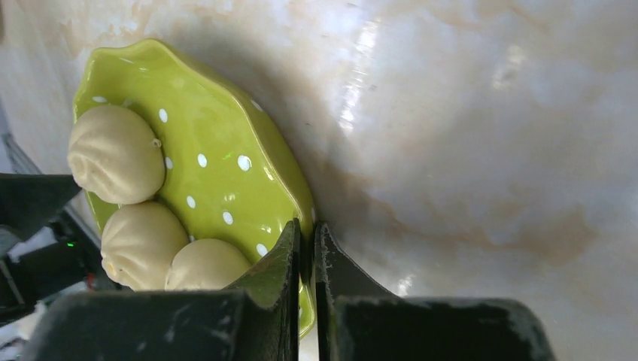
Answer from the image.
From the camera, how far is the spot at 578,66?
0.080m
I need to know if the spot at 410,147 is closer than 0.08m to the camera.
No
